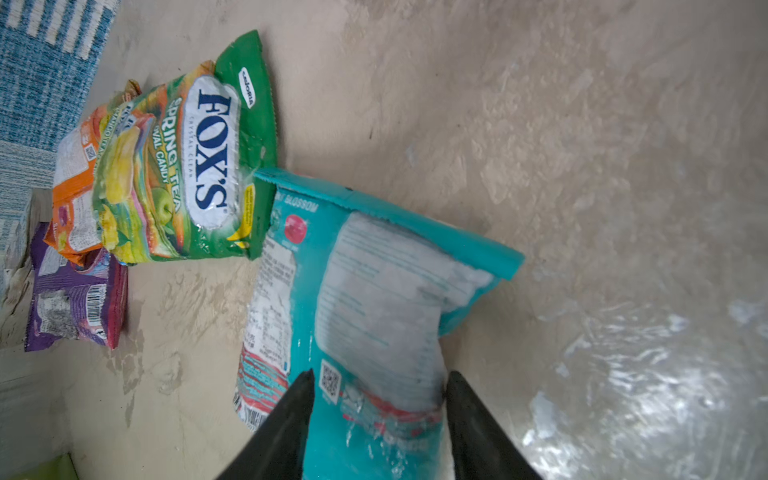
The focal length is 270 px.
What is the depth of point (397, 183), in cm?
13.5
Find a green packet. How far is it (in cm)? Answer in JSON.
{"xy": [182, 202], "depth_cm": 16.8}
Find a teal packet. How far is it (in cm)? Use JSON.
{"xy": [372, 279], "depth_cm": 9.3}
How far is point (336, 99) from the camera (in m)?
0.155
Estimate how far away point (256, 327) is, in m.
0.141
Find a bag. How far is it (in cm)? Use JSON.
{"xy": [73, 235], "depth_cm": 23.7}
